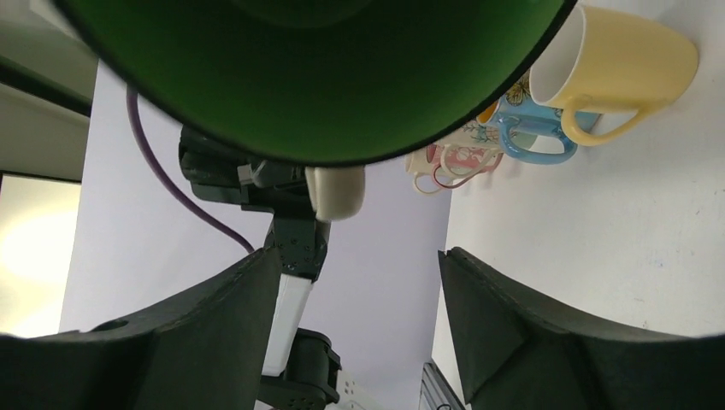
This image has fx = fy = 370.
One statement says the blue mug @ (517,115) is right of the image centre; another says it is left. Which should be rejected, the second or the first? the second
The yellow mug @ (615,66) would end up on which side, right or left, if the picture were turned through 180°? left
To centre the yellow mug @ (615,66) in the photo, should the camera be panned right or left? right
